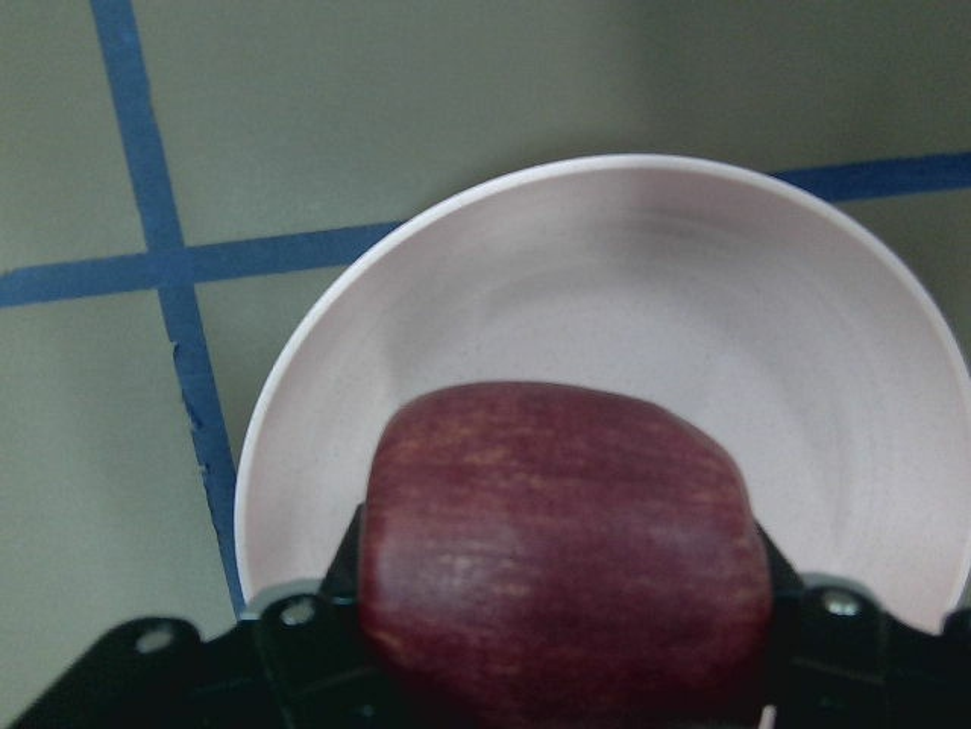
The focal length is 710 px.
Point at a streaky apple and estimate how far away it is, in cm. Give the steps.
Location: (562, 547)
Endpoints: (360, 555), (765, 555)
Apparent size = 765 - 360 = 405 px
True size: about 6.6 cm
Distance = focal length * true size / apparent size = 710 * 6.6 / 405 = 11.6 cm
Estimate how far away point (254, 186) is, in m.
0.188
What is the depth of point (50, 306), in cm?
19.3
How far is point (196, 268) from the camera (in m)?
0.193
